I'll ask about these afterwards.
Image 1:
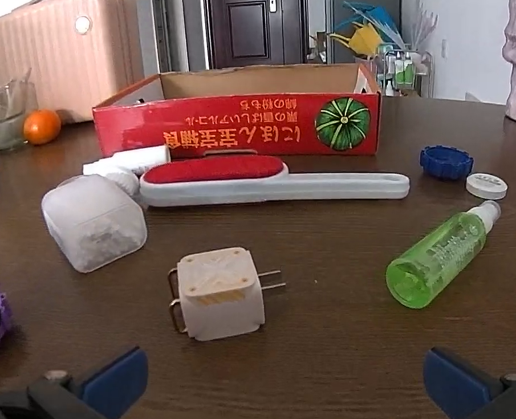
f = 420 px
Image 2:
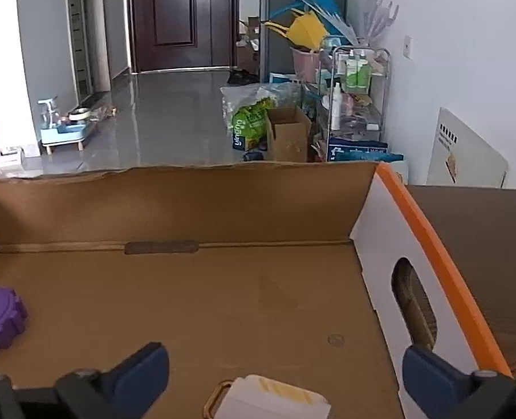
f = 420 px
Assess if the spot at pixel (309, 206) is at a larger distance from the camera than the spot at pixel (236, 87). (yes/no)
No.
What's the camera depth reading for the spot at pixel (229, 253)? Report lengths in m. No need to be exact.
0.31
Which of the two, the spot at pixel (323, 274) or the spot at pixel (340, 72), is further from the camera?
spot at pixel (340, 72)
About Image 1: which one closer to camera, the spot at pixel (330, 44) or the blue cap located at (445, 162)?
blue cap located at (445, 162)
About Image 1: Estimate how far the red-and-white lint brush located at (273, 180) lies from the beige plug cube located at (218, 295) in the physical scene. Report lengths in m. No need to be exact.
0.15
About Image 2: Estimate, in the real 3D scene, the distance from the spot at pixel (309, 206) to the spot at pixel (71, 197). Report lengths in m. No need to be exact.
0.18
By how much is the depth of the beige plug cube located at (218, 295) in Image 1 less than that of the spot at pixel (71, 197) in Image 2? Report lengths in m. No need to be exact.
0.09
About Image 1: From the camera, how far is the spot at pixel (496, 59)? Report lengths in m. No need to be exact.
1.17
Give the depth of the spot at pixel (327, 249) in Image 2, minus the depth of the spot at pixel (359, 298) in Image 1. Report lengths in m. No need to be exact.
0.07
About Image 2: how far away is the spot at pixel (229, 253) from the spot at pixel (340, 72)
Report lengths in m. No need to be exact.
1.54
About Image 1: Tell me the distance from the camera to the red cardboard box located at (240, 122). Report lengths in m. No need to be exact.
0.45
